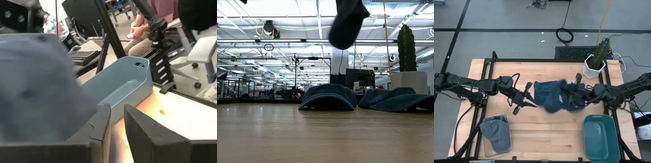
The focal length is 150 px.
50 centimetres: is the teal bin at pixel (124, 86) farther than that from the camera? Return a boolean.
true
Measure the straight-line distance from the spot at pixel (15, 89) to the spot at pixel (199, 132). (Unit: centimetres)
40.8
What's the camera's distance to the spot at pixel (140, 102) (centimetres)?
54.6
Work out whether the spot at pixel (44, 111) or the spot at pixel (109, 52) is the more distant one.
spot at pixel (109, 52)
